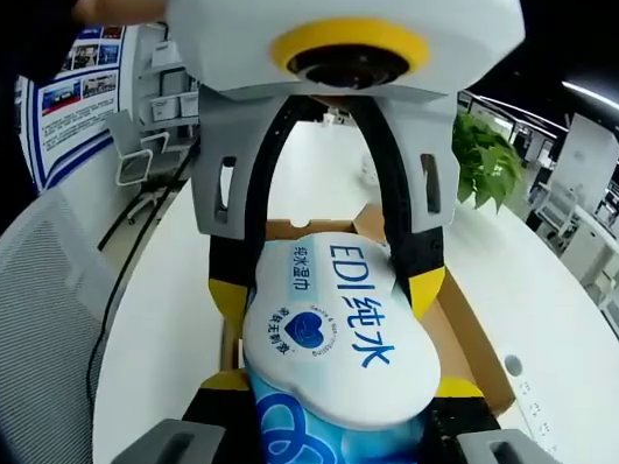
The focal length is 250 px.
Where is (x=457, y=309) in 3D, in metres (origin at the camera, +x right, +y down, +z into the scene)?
(0.211, 0.109, 0.294)

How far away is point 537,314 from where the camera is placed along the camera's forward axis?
32.7 centimetres

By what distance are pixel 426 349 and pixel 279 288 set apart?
0.07m

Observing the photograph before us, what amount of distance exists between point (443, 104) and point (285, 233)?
291 millimetres

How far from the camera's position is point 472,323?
0.865 ft

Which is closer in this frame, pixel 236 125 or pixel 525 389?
pixel 236 125

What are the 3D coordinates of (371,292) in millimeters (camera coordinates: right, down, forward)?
(27, 26, 102)

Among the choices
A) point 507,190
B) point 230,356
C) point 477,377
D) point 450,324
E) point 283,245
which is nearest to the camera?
point 283,245

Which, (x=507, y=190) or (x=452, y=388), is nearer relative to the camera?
(x=452, y=388)

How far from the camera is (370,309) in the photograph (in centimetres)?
9.4

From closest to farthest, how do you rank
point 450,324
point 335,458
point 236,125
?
1. point 335,458
2. point 236,125
3. point 450,324

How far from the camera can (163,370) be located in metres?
0.22

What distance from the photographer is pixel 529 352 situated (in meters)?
0.26

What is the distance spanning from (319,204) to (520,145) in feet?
20.78

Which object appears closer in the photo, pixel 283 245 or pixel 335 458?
pixel 335 458

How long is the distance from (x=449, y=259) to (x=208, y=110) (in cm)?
50.5

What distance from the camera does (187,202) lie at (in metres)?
0.54

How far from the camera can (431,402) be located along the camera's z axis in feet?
0.21

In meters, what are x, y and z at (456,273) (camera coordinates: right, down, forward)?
(0.286, 0.077, 0.416)

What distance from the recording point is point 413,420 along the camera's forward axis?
60 mm

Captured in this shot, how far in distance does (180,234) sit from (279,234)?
0.23 meters

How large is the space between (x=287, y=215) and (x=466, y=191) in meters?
0.41

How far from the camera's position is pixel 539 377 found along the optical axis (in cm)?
21.2
